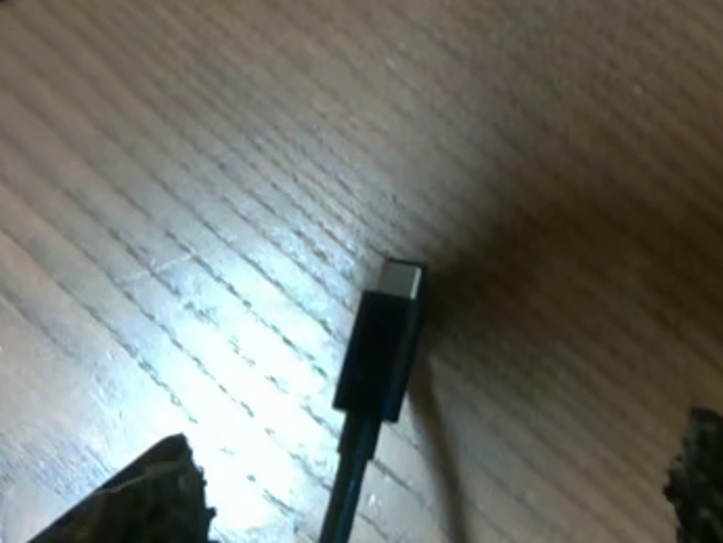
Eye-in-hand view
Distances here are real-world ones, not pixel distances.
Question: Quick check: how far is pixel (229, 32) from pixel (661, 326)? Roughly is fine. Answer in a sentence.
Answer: Going straight from pixel (229, 32) to pixel (661, 326) covers 99 millimeters.

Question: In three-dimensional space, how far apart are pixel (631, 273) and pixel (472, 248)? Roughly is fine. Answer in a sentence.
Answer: The actual distance between pixel (631, 273) and pixel (472, 248) is close to 30 millimeters.

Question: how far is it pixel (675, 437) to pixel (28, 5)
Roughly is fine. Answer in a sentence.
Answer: The Euclidean distance from pixel (675, 437) to pixel (28, 5) measures 153 millimeters.

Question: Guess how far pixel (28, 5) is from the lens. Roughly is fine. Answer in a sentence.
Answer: Pixel (28, 5) sits 139 millimeters from the camera.

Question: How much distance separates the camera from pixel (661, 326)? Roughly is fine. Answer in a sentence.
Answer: Pixel (661, 326) appears at a camera distance of 122 millimeters.

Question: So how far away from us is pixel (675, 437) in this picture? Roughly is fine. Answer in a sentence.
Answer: The range from the camera to pixel (675, 437) is 125 millimeters.

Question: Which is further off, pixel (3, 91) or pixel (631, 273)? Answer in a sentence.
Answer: For pixel (3, 91) versus pixel (631, 273), the deeper object is pixel (3, 91).

